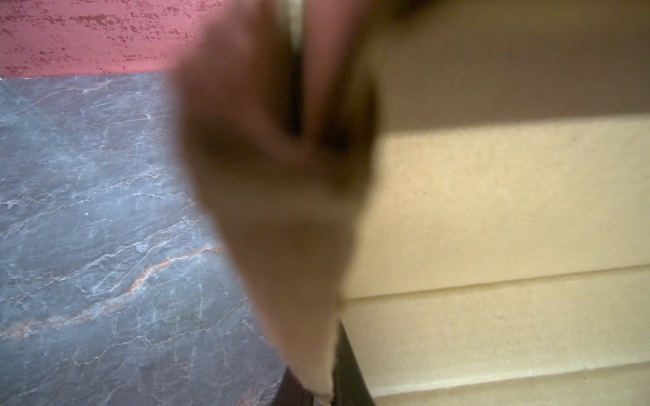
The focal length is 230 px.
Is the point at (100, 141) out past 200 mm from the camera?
yes
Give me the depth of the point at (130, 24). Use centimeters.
That's 30.2 cm.
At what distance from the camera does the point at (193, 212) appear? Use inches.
I'd say 7.9 in.
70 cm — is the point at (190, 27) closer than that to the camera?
yes
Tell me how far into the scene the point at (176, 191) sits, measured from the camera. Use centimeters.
The point at (176, 191) sits about 21.2 cm away.
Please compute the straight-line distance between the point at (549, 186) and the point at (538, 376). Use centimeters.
12.6 cm or so.
